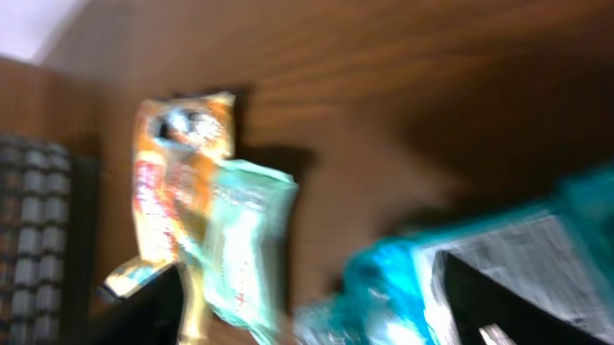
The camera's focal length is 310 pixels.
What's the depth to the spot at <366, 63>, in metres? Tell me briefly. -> From the viewpoint of this photo, the spot at <366, 63> is 0.195 metres away.
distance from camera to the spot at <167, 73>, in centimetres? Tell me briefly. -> From where the picture was taken, the spot at <167, 73> is about 34.0 centimetres away.
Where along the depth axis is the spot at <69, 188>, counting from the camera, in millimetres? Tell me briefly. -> Relative to the camera, the spot at <69, 188> sits at a depth of 404 millimetres.
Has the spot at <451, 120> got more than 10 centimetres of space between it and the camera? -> Yes
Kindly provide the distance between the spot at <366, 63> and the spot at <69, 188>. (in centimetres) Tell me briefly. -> Taking depth into account, the spot at <366, 63> and the spot at <69, 188> are 41.4 centimetres apart.
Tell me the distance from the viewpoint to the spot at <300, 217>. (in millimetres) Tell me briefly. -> Measured from the camera, the spot at <300, 217> is 217 millimetres away.
